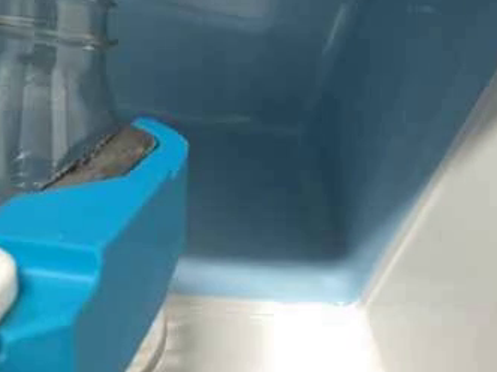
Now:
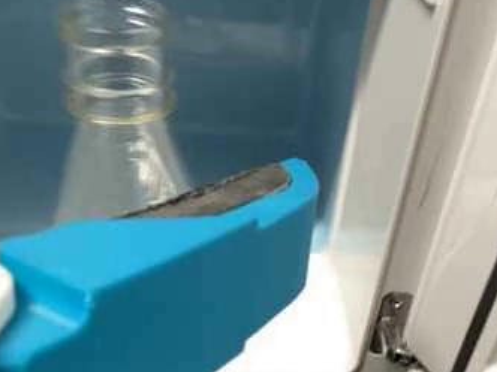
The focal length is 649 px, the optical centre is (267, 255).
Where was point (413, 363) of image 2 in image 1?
out of view
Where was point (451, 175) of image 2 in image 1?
out of view
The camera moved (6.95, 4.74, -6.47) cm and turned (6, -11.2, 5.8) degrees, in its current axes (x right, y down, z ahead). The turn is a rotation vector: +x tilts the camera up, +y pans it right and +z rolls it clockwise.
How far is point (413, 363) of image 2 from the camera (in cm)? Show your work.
In image 1: out of view, so can't triangulate
Depth by eye ≈ 25.1 cm
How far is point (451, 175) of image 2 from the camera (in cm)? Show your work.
In image 1: out of view, so can't triangulate
Depth by eye ≈ 21.1 cm
